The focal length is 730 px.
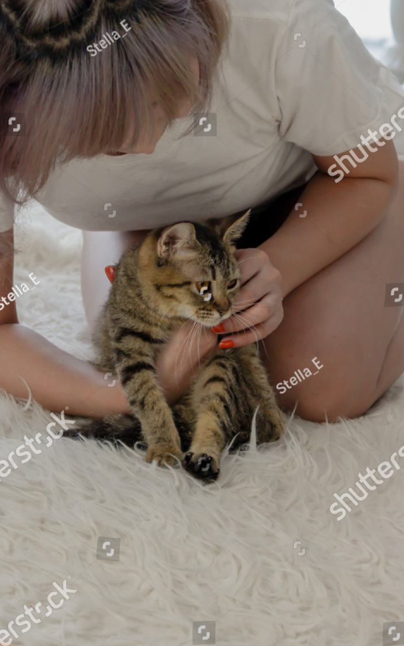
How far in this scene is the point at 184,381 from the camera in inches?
46.2

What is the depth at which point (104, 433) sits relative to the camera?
1.12 metres

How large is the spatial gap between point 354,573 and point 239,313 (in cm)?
40

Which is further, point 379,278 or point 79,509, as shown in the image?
point 379,278

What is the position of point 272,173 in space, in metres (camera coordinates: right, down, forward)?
(0.12, -0.25, 1.20)

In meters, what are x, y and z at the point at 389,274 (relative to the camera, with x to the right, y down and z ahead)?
(0.33, -0.09, 1.28)

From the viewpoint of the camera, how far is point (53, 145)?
76 centimetres

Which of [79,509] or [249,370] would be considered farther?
[249,370]

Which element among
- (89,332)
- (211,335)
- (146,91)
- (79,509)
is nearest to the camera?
(146,91)

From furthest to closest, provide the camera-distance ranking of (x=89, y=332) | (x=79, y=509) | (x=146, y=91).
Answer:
(x=89, y=332), (x=79, y=509), (x=146, y=91)

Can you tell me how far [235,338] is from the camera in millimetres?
1106

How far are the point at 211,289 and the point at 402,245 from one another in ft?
1.47

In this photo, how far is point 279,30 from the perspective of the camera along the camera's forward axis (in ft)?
3.30

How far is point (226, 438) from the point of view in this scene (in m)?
1.09

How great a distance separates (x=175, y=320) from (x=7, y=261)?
278 millimetres

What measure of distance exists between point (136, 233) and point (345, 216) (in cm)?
39

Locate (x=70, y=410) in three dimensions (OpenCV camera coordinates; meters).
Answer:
(-0.21, 0.14, 1.18)

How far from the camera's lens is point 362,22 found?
134 inches

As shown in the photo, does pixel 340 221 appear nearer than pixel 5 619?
No

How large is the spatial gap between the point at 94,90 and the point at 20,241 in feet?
2.39

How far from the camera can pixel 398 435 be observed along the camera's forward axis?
1141 millimetres

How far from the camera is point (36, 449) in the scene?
1.06m

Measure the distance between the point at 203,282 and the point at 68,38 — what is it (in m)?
0.43
